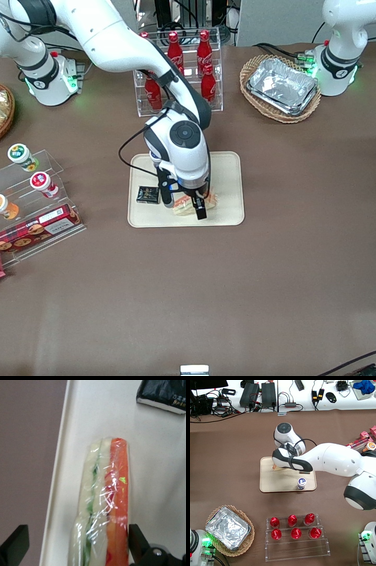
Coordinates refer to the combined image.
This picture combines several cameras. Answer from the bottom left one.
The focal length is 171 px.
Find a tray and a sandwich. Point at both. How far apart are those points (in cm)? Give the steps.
Tray: at (160, 472), depth ≈ 20.3 cm
Sandwich: at (104, 507), depth ≈ 15.2 cm
Gap across the image ≈ 7.7 cm
Depth gap = 20.3 - 15.2 = 5.1 cm
Total distance = √(gap across the image² + depth gap²) = √(7.7² + 5.1²) = 9.2 cm
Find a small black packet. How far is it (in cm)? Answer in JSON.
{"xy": [173, 382], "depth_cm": 16.0}
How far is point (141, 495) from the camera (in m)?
0.210
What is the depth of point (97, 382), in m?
0.196
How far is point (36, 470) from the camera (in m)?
0.225
